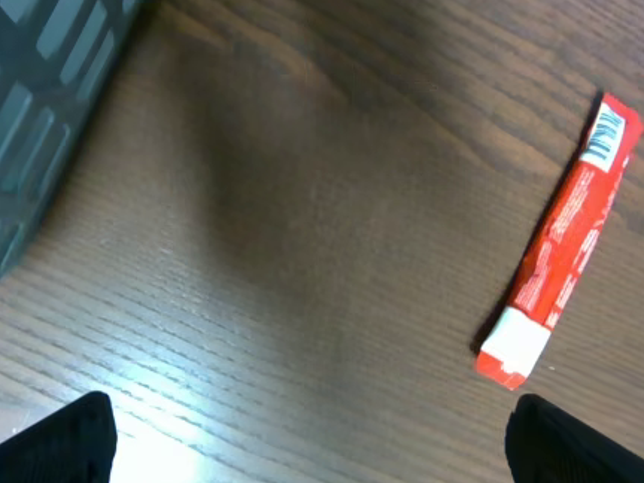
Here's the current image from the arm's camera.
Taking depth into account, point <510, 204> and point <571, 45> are 9 centimeters apart.
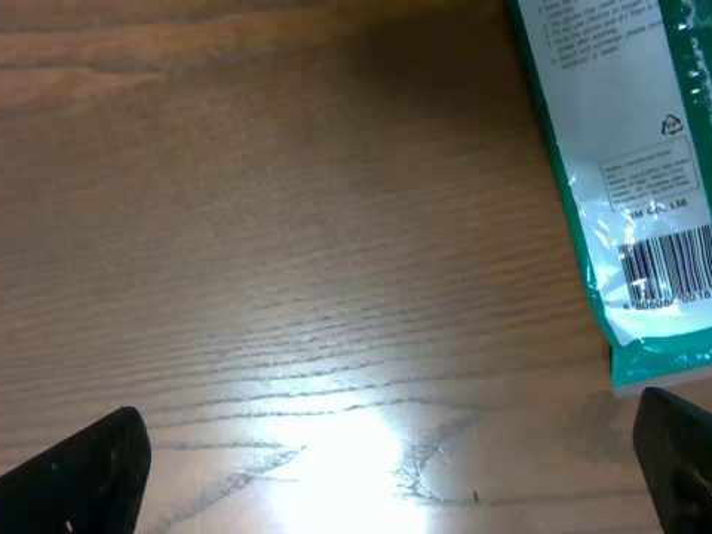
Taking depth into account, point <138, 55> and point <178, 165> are 5 centimeters apart.
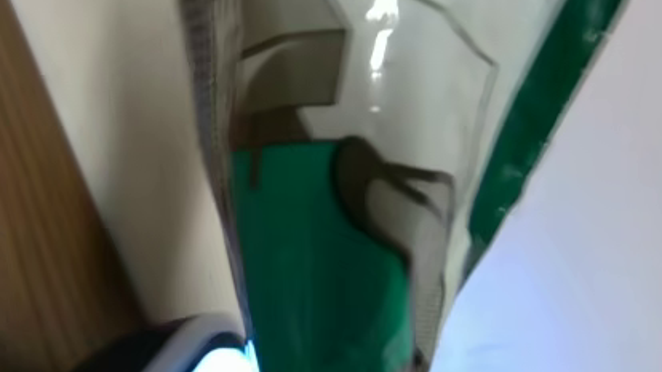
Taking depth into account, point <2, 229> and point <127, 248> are 7 centimeters apart.
